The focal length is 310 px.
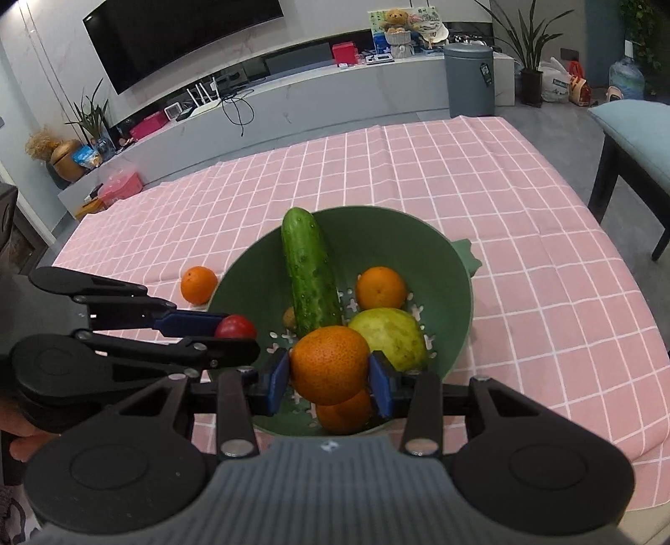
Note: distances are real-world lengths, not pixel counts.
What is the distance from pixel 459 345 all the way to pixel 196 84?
2093 millimetres

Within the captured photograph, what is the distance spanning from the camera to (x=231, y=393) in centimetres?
8.0

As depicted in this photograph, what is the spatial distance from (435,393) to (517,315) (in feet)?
0.716

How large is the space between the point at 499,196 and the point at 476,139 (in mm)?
164

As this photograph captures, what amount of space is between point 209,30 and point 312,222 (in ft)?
5.932

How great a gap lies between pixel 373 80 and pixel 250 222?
54.16 inches

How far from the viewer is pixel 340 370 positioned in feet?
0.425

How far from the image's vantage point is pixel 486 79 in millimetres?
1135

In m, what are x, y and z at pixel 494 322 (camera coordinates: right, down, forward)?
(0.141, 0.043, 0.252)

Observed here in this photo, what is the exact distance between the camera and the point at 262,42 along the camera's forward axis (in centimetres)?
143.3

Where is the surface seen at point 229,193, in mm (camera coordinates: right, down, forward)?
(-185, -139, 520)

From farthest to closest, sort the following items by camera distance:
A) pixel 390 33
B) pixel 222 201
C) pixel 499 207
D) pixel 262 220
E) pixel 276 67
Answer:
pixel 276 67 → pixel 390 33 → pixel 222 201 → pixel 262 220 → pixel 499 207

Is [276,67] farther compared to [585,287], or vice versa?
[276,67]

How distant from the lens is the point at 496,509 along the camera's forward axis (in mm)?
37

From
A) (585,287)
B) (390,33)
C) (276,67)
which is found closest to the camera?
(585,287)

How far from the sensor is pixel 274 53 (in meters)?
1.513

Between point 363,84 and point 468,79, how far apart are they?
0.539m

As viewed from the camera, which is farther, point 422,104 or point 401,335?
point 422,104

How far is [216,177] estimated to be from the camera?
0.585m

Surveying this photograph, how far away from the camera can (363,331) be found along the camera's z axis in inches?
8.37

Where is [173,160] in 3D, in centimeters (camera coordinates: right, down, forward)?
(-103.3, -72.9, 174.2)

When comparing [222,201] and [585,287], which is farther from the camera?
[222,201]

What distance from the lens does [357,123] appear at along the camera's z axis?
156.6 cm
